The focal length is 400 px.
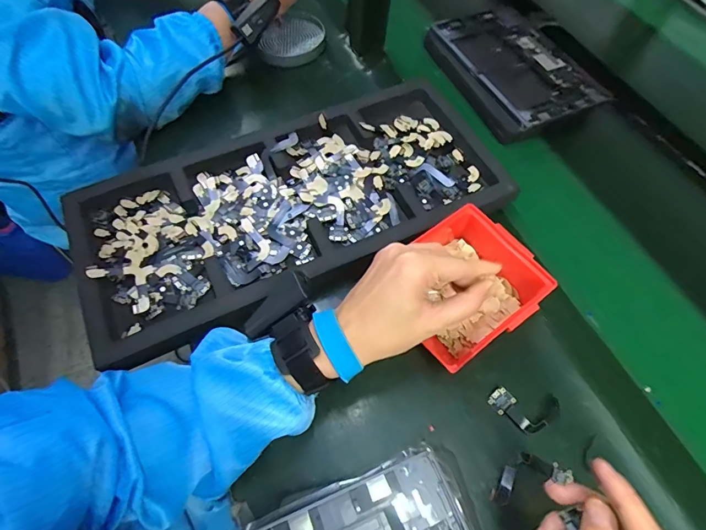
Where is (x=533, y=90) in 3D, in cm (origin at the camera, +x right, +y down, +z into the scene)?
(26.4, -25.4, 59.0)

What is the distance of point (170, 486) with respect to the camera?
329 millimetres

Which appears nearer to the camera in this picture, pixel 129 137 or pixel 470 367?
pixel 470 367

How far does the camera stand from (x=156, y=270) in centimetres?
43.4

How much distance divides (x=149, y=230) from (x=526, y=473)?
454 millimetres

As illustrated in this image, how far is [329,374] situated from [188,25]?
486 mm

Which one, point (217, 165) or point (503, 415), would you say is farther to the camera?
point (217, 165)

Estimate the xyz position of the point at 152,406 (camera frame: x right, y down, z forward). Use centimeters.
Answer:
(-16.5, 11.6, 33.3)

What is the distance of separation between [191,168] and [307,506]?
38.5cm

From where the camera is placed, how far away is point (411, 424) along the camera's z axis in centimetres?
38.8

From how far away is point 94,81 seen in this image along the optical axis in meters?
0.48

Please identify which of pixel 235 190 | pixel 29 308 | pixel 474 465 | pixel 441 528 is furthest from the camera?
pixel 29 308

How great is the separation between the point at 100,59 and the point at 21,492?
1.540ft

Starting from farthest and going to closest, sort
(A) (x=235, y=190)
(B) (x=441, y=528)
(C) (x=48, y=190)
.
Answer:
(C) (x=48, y=190), (A) (x=235, y=190), (B) (x=441, y=528)

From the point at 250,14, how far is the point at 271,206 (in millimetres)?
264

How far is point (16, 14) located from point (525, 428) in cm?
68.0

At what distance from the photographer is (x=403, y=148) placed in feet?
1.71

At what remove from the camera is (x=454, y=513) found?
326mm

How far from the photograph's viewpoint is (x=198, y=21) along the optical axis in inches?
21.02

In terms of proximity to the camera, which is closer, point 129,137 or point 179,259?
point 179,259

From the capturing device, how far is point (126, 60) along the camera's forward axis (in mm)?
499

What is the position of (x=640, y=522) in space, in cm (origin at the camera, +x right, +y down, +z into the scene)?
(17.1, 15.3, 24.1)

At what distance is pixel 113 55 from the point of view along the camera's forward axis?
49.9 cm
